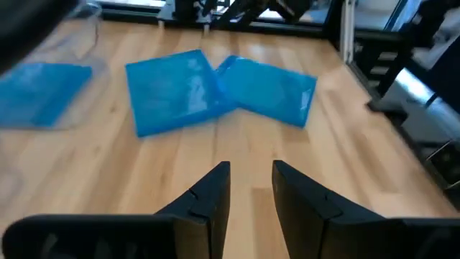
is it lined up with the blue case at pixel column 176, row 89 within 0.043 metres or not
Answer yes or no.
no
Along the viewing direction, how far away is the blue case at pixel column 176, row 89, in metres? Just the number.
0.356
